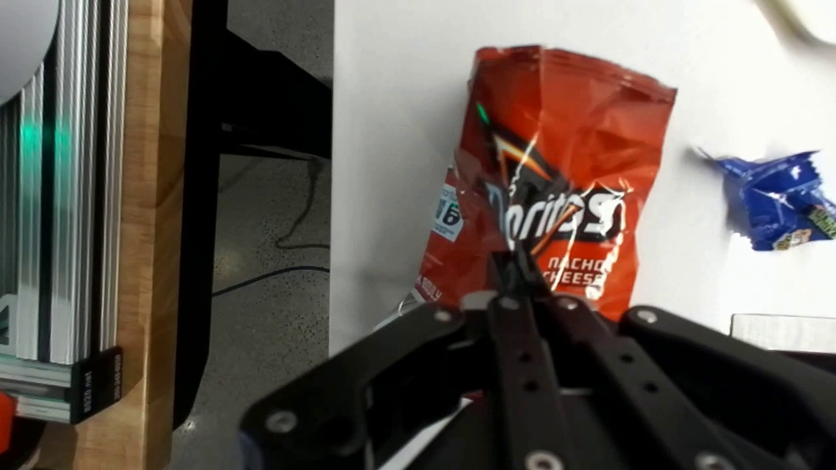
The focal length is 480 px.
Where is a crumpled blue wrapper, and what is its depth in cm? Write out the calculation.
Pixel: (773, 202)
Endpoints: (772, 159), (777, 249)
Span in pixels = sqrt((777 - 772)^2 + (249 - 159)^2) = 90 px
Actual span: about 4.2 cm
Distance = focal length * actual span / span in pixels = 480 * 4.2 / 90 = 22.4 cm
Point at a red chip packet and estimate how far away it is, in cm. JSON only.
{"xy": [588, 156], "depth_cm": 16.3}
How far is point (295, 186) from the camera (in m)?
1.201
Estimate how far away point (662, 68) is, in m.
0.226
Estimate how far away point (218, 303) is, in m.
1.233
